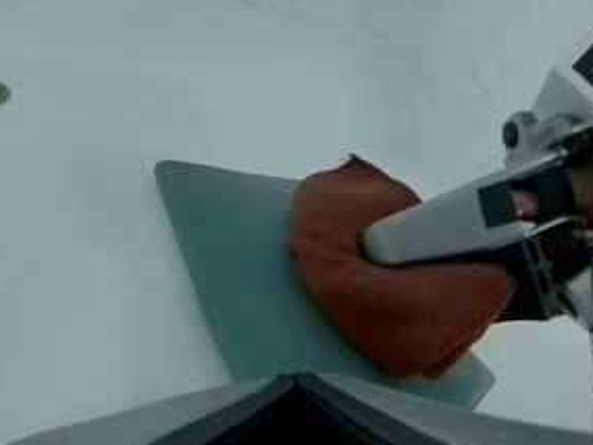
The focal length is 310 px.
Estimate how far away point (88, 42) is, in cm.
27.7
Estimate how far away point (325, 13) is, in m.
0.435
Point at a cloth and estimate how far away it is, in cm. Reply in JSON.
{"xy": [415, 317], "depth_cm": 13.8}
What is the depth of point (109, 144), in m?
0.208
